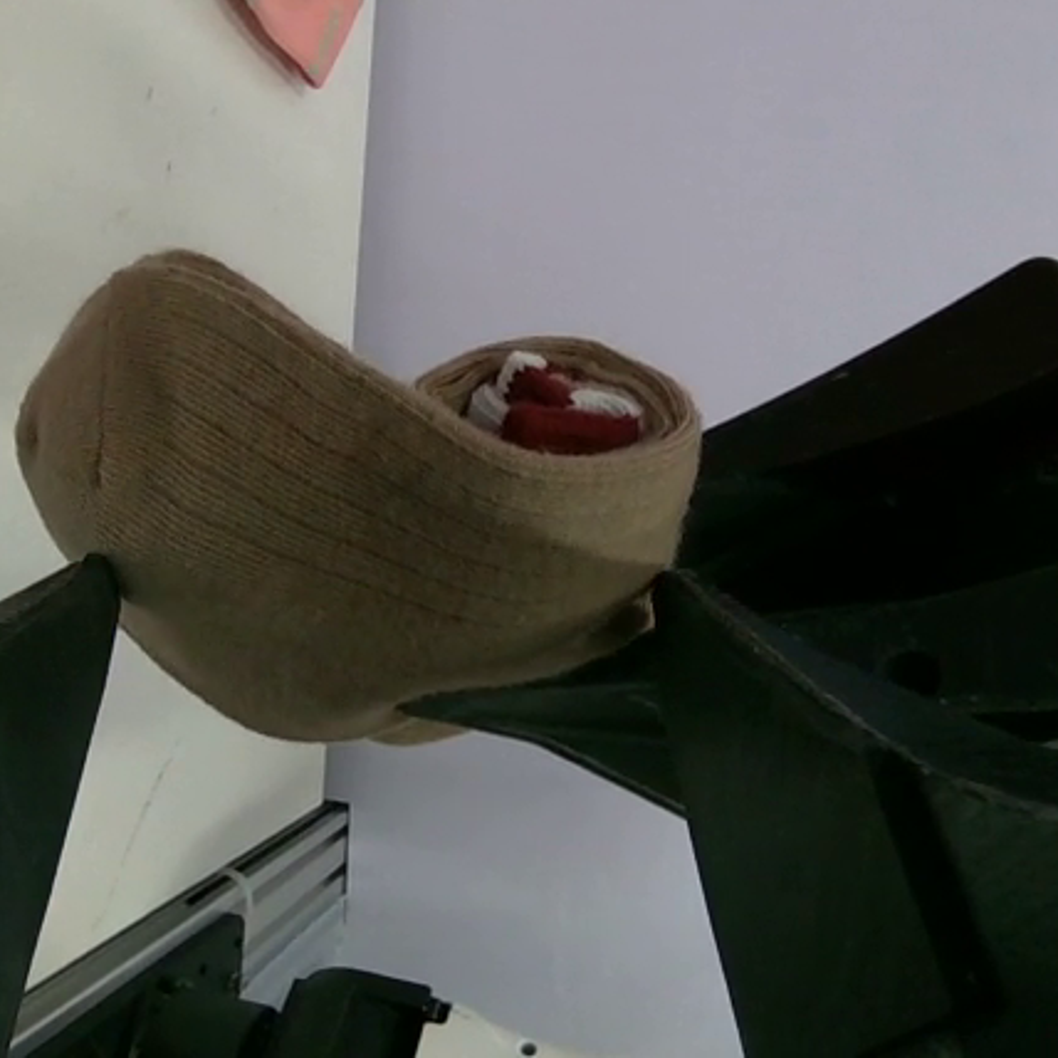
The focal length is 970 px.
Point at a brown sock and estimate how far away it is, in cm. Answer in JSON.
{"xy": [332, 552], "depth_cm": 12.8}
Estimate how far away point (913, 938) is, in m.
0.070
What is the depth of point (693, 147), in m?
0.708
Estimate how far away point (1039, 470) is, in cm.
15.8
